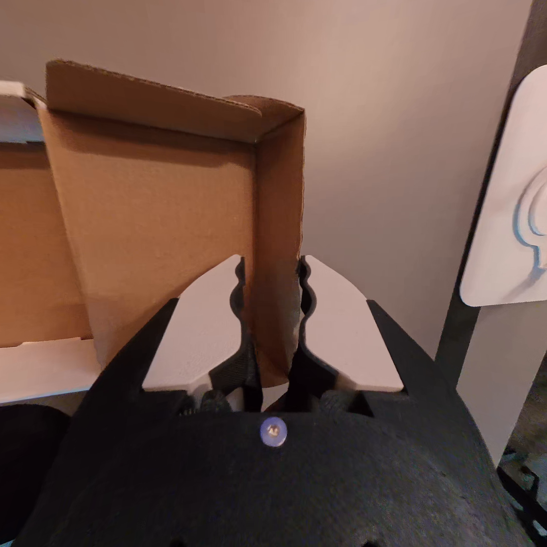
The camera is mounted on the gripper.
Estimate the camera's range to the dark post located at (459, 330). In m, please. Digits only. 0.276
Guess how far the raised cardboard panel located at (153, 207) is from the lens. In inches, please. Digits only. 4.8
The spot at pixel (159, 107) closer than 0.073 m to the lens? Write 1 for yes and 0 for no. 0
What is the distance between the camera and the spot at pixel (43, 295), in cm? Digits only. 16.8
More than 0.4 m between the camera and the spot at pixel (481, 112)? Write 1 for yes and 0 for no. 0
